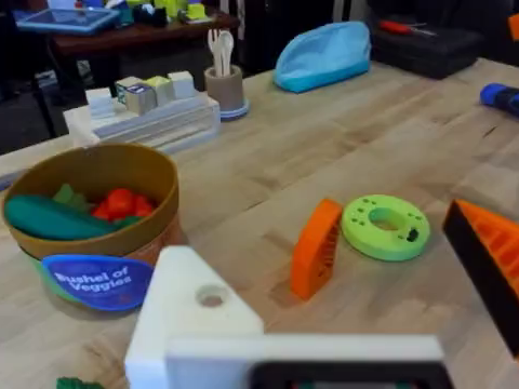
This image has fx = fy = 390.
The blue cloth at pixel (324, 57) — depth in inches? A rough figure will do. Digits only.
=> 29
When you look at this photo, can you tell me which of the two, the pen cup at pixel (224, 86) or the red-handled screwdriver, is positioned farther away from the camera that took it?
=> red-handled screwdriver
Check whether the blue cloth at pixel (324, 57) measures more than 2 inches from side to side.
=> Yes
